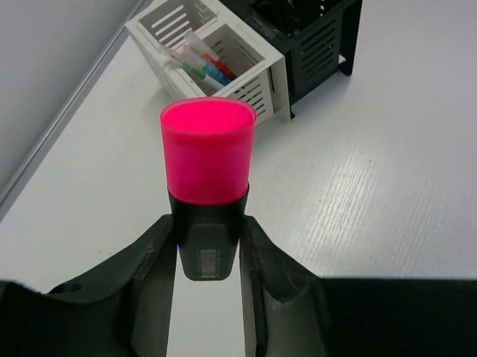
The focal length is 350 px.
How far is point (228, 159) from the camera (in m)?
0.10
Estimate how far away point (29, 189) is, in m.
0.53
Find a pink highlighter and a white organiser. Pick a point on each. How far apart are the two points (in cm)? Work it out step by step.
Pink highlighter: pixel (207, 131), depth ≈ 8.7 cm
White organiser: pixel (192, 9), depth ≈ 45.6 cm
Gap in the image plane ≈ 22.4 cm
Depth gap = 45.6 - 8.7 = 36.9 cm
Distance = sqrt(gap in the image plane^2 + depth gap^2) = sqrt(22.4^2 + 36.9^2) = 43.2 cm
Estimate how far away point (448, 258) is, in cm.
36.1
